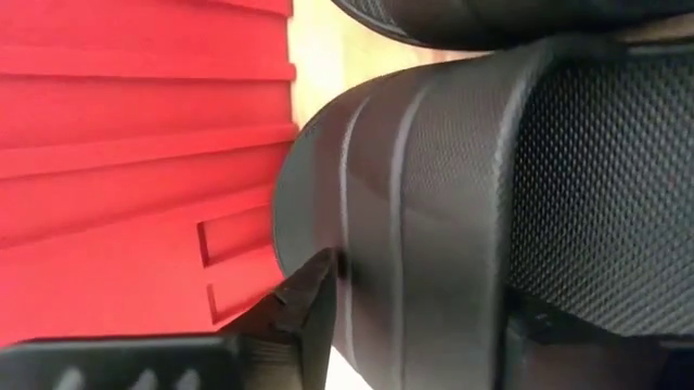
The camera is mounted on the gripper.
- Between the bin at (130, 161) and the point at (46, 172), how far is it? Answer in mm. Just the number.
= 26
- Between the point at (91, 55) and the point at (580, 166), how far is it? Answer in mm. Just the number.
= 156
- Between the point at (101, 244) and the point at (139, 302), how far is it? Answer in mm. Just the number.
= 28
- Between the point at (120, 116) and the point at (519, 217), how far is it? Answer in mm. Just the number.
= 141
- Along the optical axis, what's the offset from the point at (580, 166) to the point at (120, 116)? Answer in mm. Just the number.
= 54
